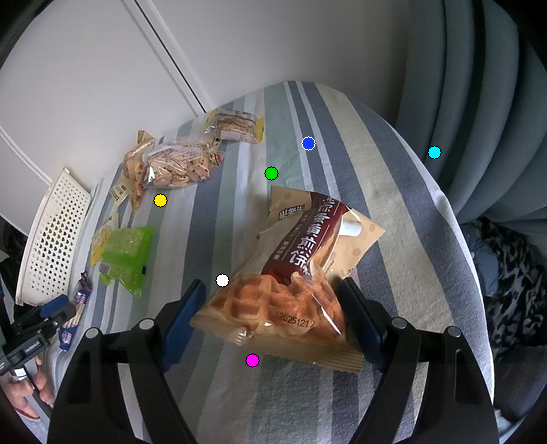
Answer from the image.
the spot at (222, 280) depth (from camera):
15 centimeters
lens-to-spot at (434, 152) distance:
24 centimeters
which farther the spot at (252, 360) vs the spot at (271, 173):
the spot at (271, 173)
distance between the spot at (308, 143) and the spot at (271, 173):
5 centimeters
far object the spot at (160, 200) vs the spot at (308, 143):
the spot at (160, 200)
